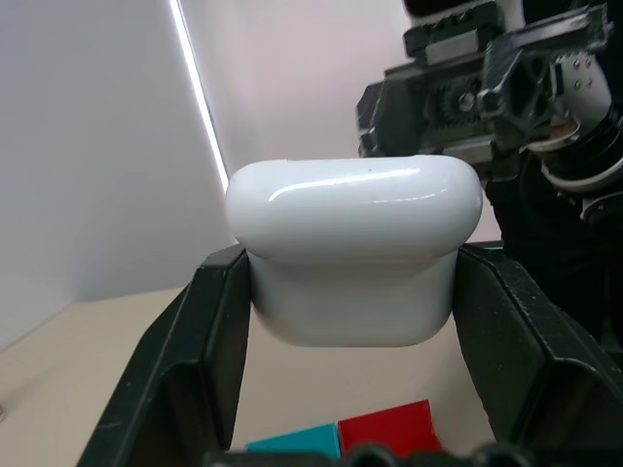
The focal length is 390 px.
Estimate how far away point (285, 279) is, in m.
0.089
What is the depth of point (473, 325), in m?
0.081
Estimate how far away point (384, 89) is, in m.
0.139
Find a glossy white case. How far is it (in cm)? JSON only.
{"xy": [351, 240], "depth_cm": 7.7}
